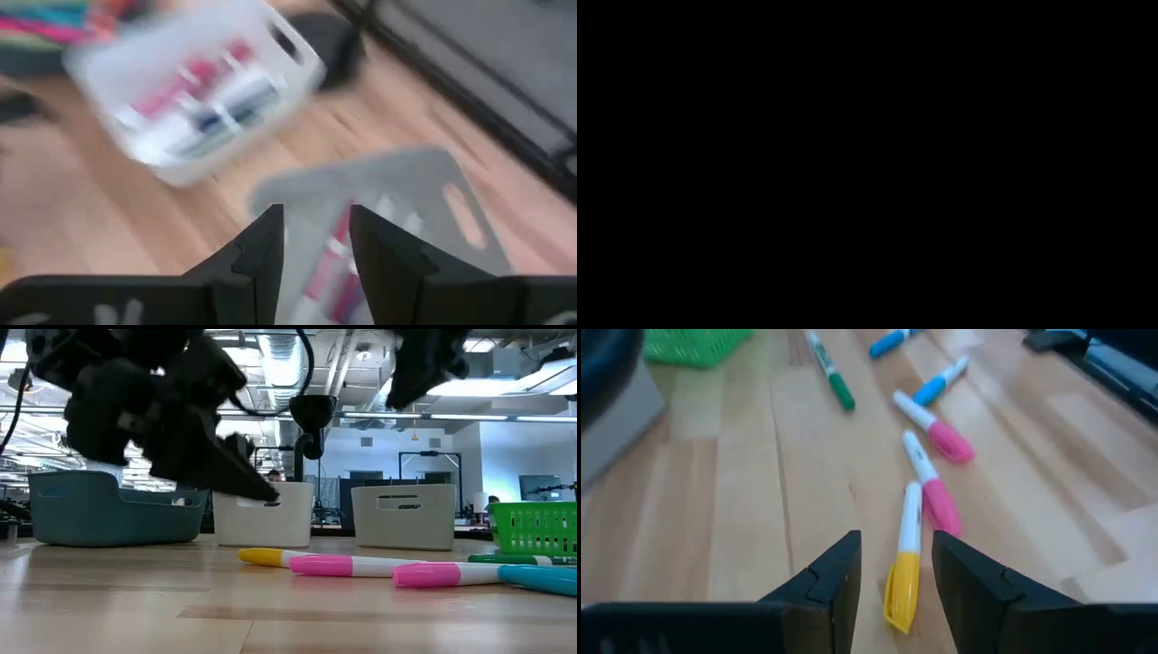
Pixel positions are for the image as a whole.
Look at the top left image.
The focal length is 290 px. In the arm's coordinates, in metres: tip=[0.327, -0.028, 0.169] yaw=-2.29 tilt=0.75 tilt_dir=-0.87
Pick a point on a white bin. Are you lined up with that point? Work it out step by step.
White bin: pixel (195, 77)
Where the gripper would land, going straight down: (272, 254)
Offset right in the image ≈ -0.098 m
Offset up in the image ≈ 0.195 m
Image right, in the arm's axes = (cos(yaw), sin(yaw)) = (cos(-2.29), sin(-2.29)) = (-0.659, -0.752)
Image up, in the arm's axes = (-sin(yaw), cos(yaw)) = (0.752, -0.659)
Move = offset right * image right + offset up * image up = -0.098 * (-0.659, -0.752) + 0.195 * (0.752, -0.659) = (0.211, -0.055) m
Goal = tip + move = (0.327, -0.028) + (0.211, -0.055) = (0.538, -0.083) m
Length of the move = sqrt(0.211^2 + (-0.055)^2) = 0.218 m
Lined up (within 0.02 m)? 0.218 >= 0.02, so no
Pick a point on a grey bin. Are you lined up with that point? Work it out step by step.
Grey bin: pixel (395, 195)
Where the gripper would land, going straight down: (272, 254)
Offset right in the image ≈ 0.136 m
Offset up in the image ≈ 0.065 m
Image right, in the arm's axes = (cos(yaw), sin(yaw)) = (cos(-2.29), sin(-2.29)) = (-0.659, -0.752)
Image up, in the arm's axes = (-sin(yaw), cos(yaw)) = (0.752, -0.659)
Move = offset right * image right + offset up * image up = 0.136 * (-0.659, -0.752) + 0.065 * (0.752, -0.659) = (-0.041, -0.145) m
Goal = tip + move = (0.327, -0.028) + (-0.041, -0.145) = (0.286, -0.173) m
Length of the move = sqrt((-0.041)^2 + (-0.145)^2) = 0.151 m
Lined up (within 0.02 m)? 0.151 >= 0.02, so no
